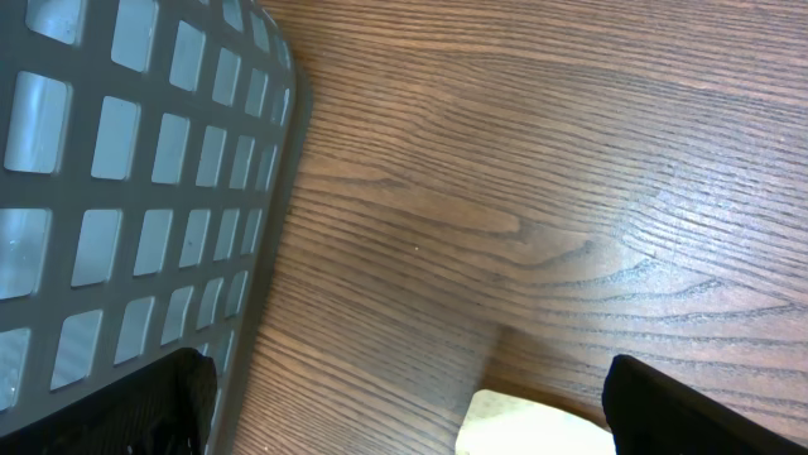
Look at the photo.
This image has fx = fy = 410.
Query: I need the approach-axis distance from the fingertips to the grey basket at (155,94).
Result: 0.07 m
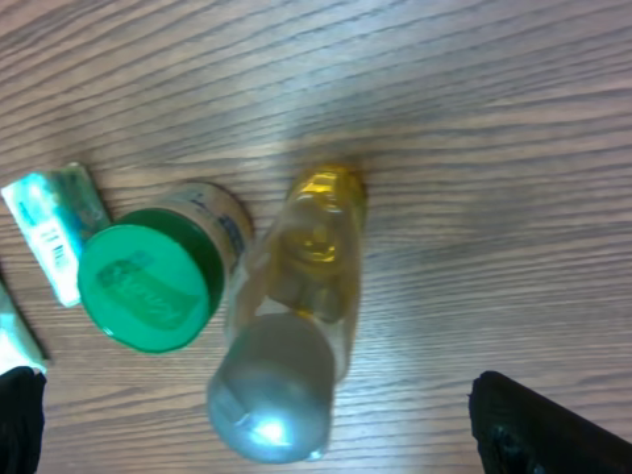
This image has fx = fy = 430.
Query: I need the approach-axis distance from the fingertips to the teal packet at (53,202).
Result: 0.15 m
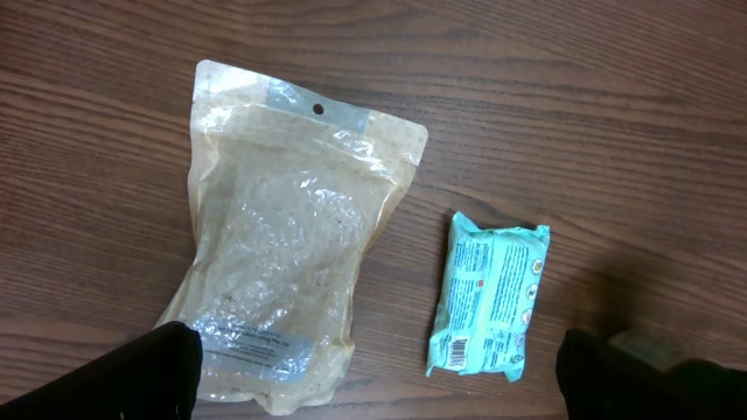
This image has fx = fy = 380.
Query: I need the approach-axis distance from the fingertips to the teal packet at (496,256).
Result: 0.16 m
